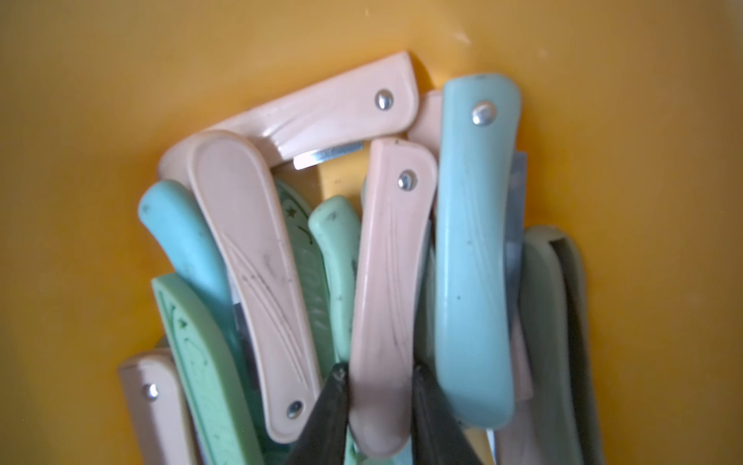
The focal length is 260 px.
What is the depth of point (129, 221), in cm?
9.1
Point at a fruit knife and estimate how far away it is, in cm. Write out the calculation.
Pixel: (381, 281)
Edge pixels: (355, 294), (416, 301)
Apparent size = √((416 − 355)² + (301 − 294)²) = 61 px
True size ≈ 1.8 cm
Distance from the camera = focal length × true size ÷ apparent size = 260 × 1.8 ÷ 61 = 7.7 cm
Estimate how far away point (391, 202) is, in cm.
7.5
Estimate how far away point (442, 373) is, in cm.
7.4
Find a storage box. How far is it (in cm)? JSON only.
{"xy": [80, 120], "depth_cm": 7.0}
